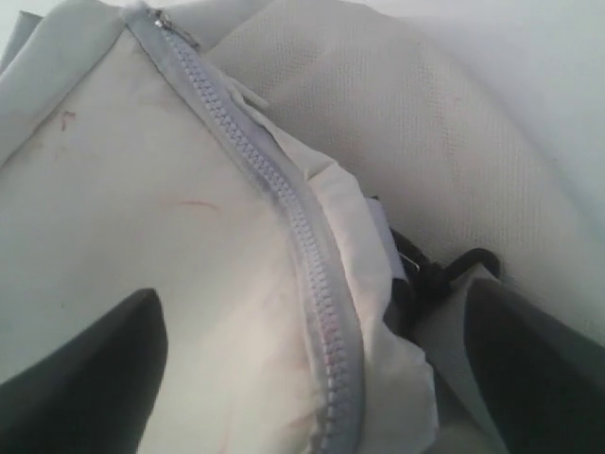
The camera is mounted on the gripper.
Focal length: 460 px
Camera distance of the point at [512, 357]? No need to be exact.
10 cm
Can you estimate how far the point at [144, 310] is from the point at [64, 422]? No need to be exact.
3 cm
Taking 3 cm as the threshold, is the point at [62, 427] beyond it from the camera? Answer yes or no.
yes
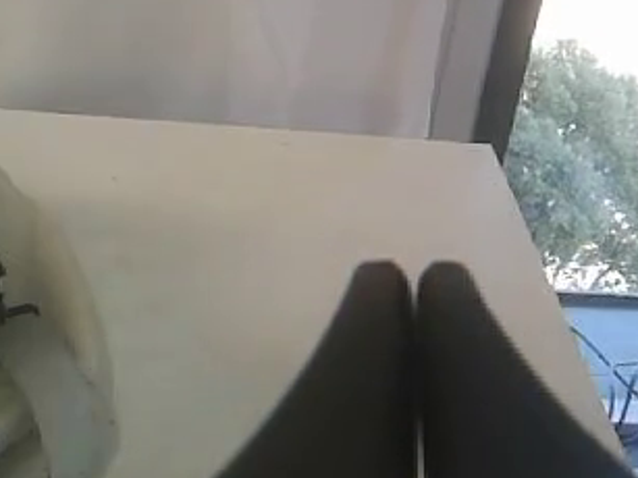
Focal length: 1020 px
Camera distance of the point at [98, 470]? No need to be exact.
64 cm
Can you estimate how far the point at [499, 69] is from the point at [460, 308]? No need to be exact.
116 cm
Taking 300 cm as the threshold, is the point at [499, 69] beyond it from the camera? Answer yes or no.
no
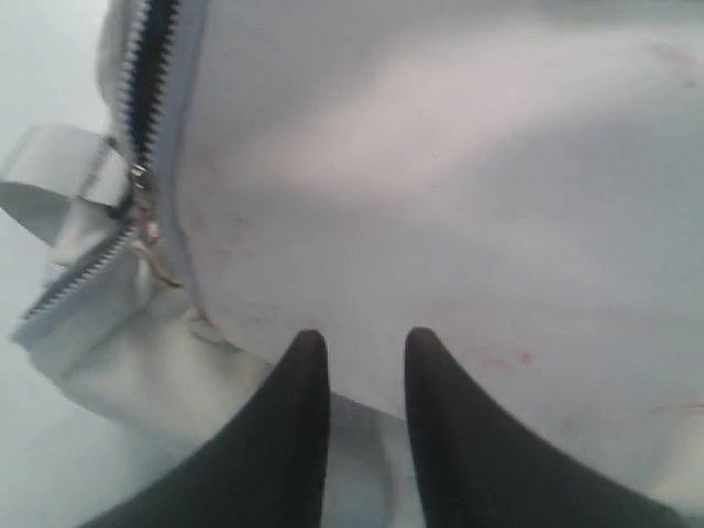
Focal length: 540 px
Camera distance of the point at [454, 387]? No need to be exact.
9 cm
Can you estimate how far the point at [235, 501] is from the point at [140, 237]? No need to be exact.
22 cm
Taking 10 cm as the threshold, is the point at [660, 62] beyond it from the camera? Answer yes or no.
yes
